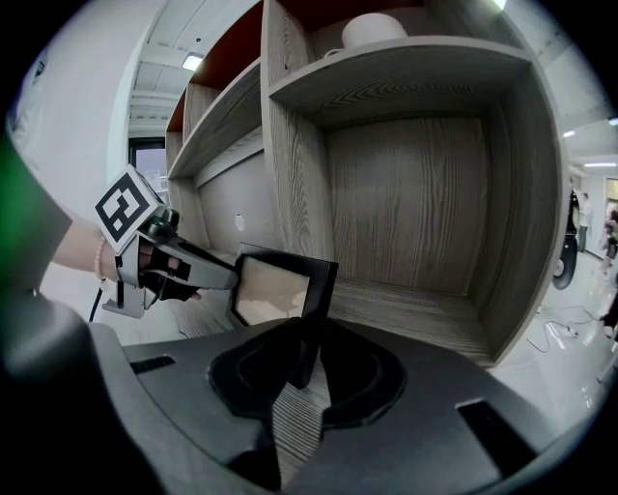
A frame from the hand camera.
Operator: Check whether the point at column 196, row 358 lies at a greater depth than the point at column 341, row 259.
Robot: No.
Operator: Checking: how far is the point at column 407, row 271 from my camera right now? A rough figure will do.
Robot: 216 mm.
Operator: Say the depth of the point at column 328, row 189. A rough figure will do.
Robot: 241 mm.
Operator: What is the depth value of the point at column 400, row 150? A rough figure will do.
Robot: 171 mm.
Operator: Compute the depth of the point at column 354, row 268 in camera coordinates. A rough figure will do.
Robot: 269 mm.
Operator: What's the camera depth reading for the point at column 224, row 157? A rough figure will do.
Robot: 353 mm.
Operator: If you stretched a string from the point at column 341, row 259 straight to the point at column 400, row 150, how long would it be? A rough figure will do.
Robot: 211 mm.
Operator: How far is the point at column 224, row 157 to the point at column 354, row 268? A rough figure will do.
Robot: 463 mm.
